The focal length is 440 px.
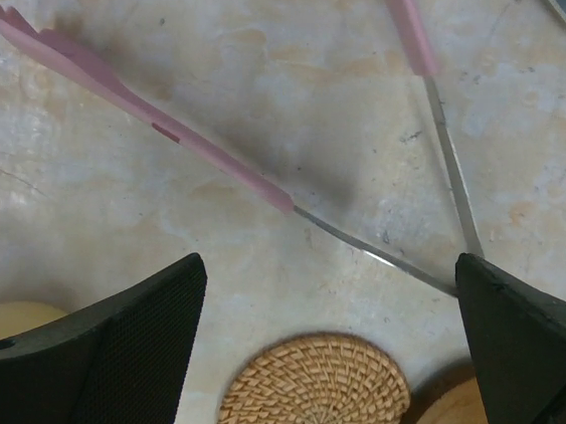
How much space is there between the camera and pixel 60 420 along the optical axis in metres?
0.074

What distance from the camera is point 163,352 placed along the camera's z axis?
11.6cm

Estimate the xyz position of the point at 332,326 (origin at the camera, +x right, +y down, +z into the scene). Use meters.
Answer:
(0.026, 0.060, 0.228)

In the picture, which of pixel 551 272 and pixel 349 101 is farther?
pixel 551 272

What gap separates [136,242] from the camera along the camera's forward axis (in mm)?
211

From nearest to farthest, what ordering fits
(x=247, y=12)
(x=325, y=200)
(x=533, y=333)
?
(x=533, y=333) → (x=247, y=12) → (x=325, y=200)

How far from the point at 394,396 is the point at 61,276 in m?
0.181

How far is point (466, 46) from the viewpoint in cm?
19.3

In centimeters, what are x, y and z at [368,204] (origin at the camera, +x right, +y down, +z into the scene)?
(4.2, -0.4, 21.1)

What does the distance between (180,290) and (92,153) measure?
0.100 meters

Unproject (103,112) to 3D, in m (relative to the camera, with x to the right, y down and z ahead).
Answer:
(-0.076, -0.043, 0.194)

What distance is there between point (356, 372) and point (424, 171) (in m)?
0.113

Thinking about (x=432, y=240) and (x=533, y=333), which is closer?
(x=533, y=333)

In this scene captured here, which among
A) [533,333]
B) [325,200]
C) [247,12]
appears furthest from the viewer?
[325,200]

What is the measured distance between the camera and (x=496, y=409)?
109 mm

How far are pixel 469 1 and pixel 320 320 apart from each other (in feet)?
0.558

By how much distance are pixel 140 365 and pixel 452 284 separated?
0.572 feet

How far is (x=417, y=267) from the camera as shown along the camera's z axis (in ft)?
0.727

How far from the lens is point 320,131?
200 mm

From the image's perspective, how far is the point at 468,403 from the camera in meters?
0.229

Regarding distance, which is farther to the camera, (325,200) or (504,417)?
(325,200)

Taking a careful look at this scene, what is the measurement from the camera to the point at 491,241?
0.721 ft

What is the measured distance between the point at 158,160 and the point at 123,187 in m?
0.020
